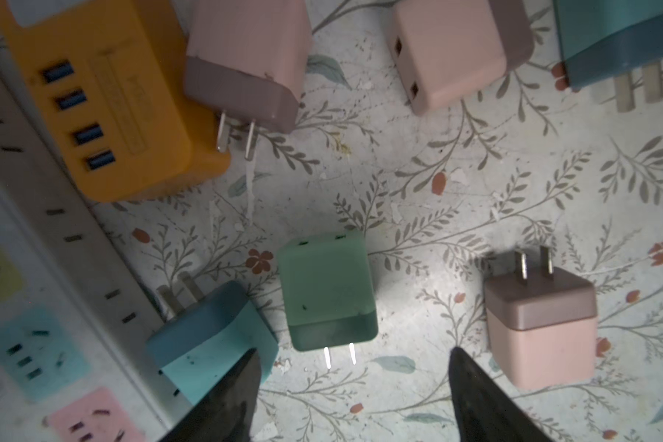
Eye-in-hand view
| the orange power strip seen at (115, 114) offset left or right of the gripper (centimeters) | left by 9.0 |
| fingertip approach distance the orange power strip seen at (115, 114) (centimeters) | 3.8 |
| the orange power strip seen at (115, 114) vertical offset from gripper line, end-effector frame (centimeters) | up by 7.9 |
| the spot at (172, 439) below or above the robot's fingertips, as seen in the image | below |
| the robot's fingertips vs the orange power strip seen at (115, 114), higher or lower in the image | lower |
